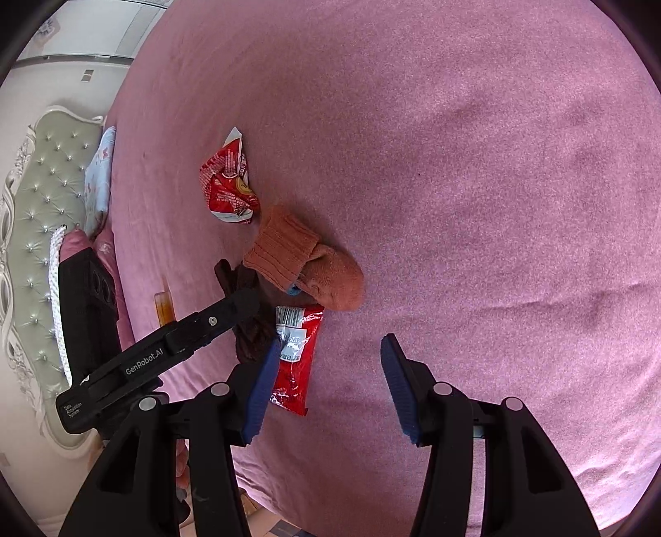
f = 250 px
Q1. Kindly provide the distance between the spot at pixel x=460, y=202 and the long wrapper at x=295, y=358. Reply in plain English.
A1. Looks like 153 mm.

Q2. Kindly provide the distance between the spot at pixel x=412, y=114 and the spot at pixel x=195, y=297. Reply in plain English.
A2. Looks like 322 mm.

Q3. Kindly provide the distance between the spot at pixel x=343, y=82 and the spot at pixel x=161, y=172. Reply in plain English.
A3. Looks like 364 mm.

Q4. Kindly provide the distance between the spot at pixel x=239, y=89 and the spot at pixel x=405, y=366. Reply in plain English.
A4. Looks like 295 mm.

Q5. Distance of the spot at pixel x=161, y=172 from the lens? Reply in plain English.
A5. Around 343 mm.

